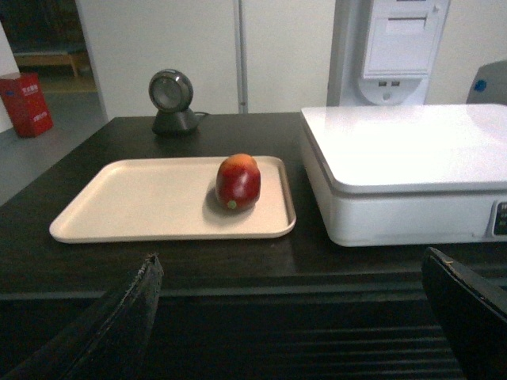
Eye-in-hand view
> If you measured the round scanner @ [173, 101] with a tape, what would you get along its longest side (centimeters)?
Estimated 13.2 cm.
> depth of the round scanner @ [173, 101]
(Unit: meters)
Its depth is about 0.678 m.
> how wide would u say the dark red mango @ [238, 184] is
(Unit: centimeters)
That'd be about 5.9 cm.
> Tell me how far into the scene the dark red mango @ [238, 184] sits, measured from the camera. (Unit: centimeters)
It's roughly 40.0 cm from the lens.
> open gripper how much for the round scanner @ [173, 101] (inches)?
3.3 in
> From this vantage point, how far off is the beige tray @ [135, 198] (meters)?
Maybe 0.464 m.
